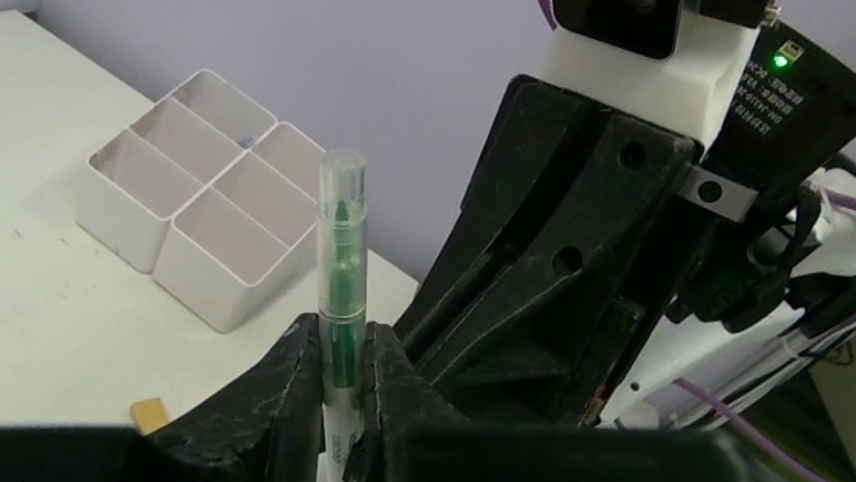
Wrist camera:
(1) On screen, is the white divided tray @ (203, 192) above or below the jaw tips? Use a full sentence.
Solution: In the picture, the white divided tray @ (203, 192) is above the jaw tips.
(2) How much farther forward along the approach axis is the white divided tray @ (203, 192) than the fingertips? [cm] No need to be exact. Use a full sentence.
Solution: The along-axis distance from the fingertips to the white divided tray @ (203, 192) works out to 31 centimeters.
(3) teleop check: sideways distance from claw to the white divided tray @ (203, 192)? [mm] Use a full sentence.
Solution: Measured left/right from the fingertips, the white divided tray @ (203, 192) sits 142 millimeters to the left.
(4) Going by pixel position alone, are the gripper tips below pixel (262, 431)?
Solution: No.
